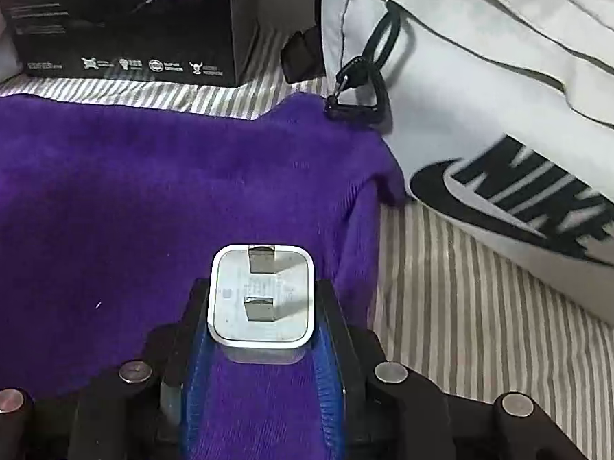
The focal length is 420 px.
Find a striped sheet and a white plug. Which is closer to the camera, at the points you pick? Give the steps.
Striped sheet: pixel (599, 382), depth ≈ 16.8 cm
White plug: pixel (263, 286), depth ≈ 10.3 cm
Comparison: 10.3 < 16.8
Closer: white plug
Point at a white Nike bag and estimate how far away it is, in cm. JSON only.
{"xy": [591, 110], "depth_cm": 14.5}
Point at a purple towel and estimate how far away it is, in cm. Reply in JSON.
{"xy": [42, 233], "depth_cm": 23.8}
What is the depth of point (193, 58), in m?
0.311
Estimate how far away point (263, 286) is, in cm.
10.3
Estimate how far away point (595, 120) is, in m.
0.144
